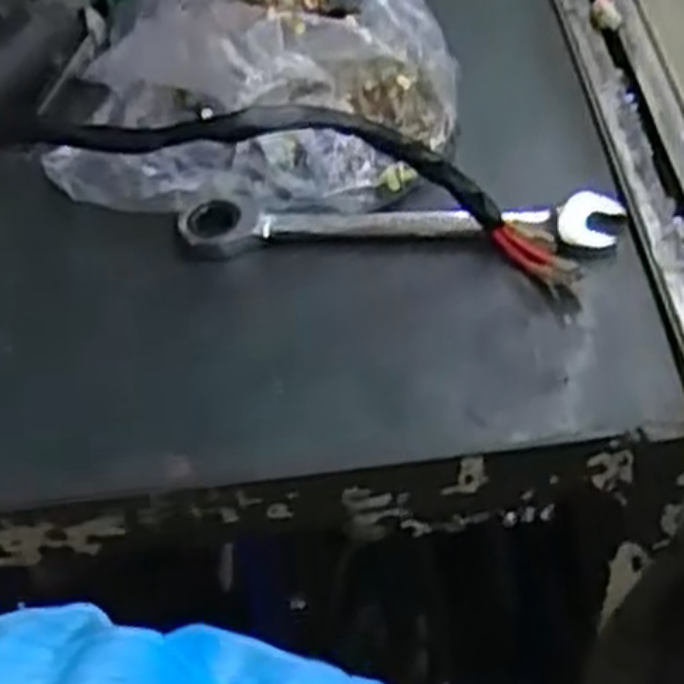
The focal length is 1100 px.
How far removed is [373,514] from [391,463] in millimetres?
27

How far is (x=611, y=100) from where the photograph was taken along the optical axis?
591 mm

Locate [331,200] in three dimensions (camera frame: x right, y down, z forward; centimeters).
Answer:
(-0.5, -6.3, 52.7)

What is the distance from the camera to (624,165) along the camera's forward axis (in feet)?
1.83

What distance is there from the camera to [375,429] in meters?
0.44

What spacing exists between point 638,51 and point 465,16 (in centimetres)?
9.5

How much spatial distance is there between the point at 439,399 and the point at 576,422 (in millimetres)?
57

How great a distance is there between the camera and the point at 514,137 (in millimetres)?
565

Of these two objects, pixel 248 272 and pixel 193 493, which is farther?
pixel 248 272

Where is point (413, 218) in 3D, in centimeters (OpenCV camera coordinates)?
(3.3, -5.5, 52.2)

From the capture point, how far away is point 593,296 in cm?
47.7

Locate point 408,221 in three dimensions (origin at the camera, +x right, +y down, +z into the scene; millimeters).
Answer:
(31, -53, 522)

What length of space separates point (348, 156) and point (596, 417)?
176 mm

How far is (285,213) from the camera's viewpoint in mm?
530

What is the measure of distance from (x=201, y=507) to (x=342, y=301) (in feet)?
0.40

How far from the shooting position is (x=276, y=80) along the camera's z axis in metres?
0.53

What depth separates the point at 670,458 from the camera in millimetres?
428

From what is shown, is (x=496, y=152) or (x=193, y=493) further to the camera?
(x=496, y=152)

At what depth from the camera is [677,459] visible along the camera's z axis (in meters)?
0.43

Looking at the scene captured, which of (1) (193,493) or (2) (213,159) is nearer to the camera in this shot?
(1) (193,493)

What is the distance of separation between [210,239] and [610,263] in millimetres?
181
